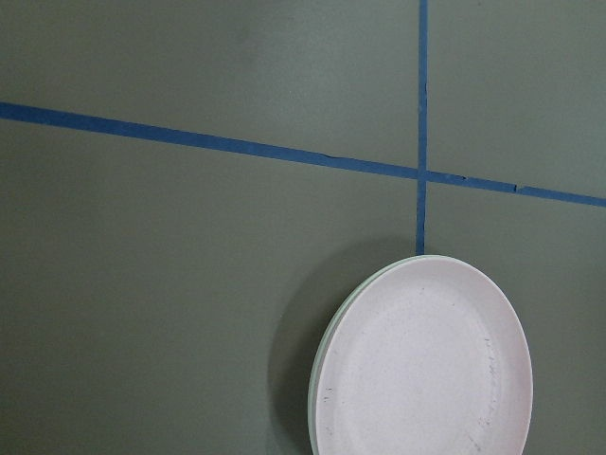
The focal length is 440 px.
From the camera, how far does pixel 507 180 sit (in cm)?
45.0

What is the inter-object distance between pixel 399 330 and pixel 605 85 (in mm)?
415

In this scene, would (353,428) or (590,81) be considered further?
(590,81)

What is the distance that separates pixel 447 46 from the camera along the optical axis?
422 millimetres

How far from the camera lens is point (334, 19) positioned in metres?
0.370

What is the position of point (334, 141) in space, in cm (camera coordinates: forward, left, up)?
(36.5, -2.6, 7.3)

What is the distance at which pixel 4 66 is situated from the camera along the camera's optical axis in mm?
269

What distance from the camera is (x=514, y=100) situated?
459mm

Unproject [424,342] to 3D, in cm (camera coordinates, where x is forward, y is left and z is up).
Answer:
(37.8, -10.4, -9.7)

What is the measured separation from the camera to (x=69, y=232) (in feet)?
0.921

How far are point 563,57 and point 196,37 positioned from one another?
0.416 m

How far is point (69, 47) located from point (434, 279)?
321 mm

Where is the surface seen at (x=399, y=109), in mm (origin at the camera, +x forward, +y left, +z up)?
(394, -85, 108)

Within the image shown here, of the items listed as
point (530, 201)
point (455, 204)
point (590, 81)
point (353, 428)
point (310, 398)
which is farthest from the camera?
point (590, 81)

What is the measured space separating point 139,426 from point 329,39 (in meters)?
0.327

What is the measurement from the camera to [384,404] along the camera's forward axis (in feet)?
1.174

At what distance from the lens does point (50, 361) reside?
27.4 centimetres

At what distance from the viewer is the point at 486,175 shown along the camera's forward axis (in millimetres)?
437

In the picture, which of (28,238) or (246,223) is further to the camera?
(246,223)

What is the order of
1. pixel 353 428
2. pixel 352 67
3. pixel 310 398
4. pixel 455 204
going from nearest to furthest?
pixel 310 398 < pixel 353 428 < pixel 352 67 < pixel 455 204

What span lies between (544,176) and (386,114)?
0.210 meters

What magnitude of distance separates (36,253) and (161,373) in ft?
0.367

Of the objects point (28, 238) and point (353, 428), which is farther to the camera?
point (353, 428)
